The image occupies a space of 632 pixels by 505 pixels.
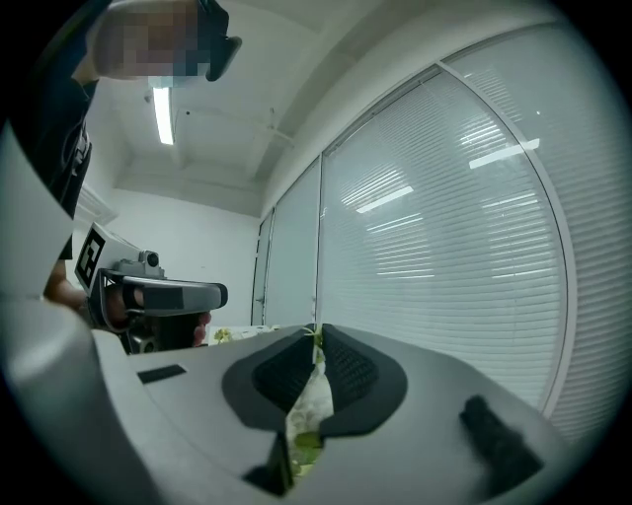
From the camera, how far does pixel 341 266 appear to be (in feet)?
2.673

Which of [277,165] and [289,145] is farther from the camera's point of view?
[277,165]

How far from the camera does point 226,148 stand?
227.3 centimetres

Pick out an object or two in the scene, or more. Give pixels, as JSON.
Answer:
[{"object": "green stem", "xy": [317, 340]}]

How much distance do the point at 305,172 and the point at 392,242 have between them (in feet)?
4.029

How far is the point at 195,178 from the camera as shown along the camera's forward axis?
7.799ft

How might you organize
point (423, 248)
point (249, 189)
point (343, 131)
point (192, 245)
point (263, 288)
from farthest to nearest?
1. point (249, 189)
2. point (192, 245)
3. point (263, 288)
4. point (343, 131)
5. point (423, 248)

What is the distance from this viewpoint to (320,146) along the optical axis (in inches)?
49.07

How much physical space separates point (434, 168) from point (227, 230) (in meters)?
2.989

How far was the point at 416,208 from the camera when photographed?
0.513 m

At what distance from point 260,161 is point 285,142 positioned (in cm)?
70.2

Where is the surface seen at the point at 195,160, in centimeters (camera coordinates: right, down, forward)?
(-266.2, -197.9, 238.1)

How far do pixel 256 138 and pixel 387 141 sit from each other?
92.06 inches

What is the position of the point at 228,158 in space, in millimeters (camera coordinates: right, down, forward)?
(-1823, -1906, 2487)

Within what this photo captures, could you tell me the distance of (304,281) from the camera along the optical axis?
1.081m

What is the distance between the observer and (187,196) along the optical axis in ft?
7.388

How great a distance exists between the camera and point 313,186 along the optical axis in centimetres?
122.6
